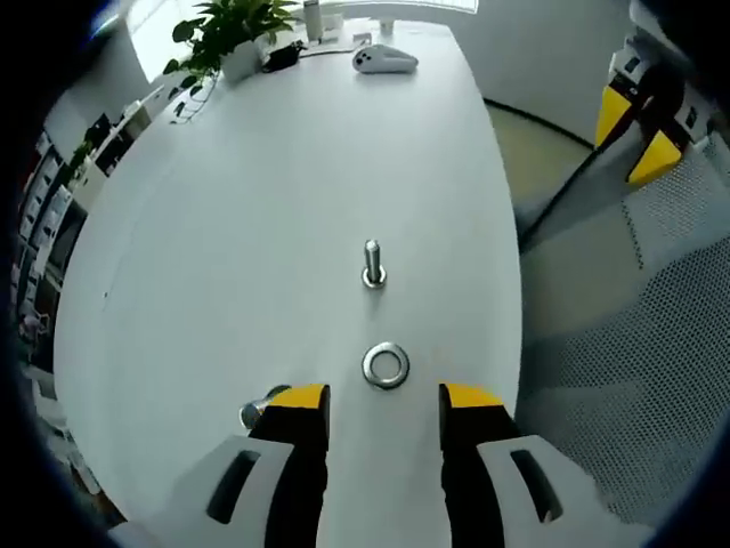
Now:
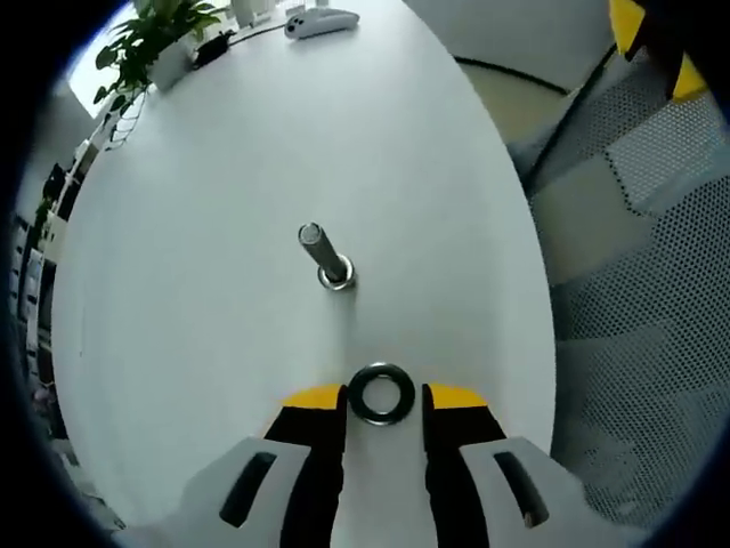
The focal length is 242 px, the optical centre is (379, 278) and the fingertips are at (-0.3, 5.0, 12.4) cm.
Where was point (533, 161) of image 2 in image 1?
[531, 222]
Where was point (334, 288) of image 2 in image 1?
[369, 285]
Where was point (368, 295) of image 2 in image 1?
[393, 295]
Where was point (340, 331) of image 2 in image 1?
[366, 320]
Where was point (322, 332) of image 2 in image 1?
[353, 317]
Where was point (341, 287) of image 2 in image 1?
[374, 286]
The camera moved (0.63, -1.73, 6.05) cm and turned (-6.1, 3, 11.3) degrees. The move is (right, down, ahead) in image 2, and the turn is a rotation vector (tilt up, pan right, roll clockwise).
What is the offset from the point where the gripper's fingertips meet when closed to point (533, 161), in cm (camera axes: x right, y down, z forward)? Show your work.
In image 1: (531, 222)
Lens distortion: too large to triangulate
Estimated depth ~ 14.9 cm
Right of the camera ~ 12.4 cm
Down from the camera ~ -9.4 cm
From the fingertips = (right, down, depth) - fingertips = (12.4, -9.4, 14.9) - (-0.3, 5.0, 12.4) = (12.7, -14.4, 2.5) cm
Is that point where the fingertips would close? no
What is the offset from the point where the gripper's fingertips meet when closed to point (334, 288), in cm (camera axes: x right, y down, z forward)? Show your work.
In image 1: (369, 285)
Lens distortion: small
With the camera's turn undone = (369, 285) rotated by (6.1, -3, -11.3) degrees = (355, 262)
Disparity in y = 262 - 288 = -26 px
Pixels from centre = 262 - 278 = -16 px
Depth = (focal length * move down - pixels from centre * move ahead) / disparity = (242 * (-1.73) - (-16) * 6.05) / (-26) = (-418.66 - (-96.8)) / (-26) = -321.86 / (-26) = 12.4 cm
Right of the camera = (x - centre x) * depth / focal length = (334 - 379) * 12.4 / 242 = -2.3 cm
Down from the camera = (y - centre y) * depth / focal length = (288 - 278) * 12.4 / 242 = 0.5 cm
From the fingertips = (right, down, depth) - fingertips = (-2.3, 0.5, 12.4) - (-0.3, 5.0, 12.4) = (-2.0, -4.5, 0.0) cm
Is that point where the fingertips would close? no
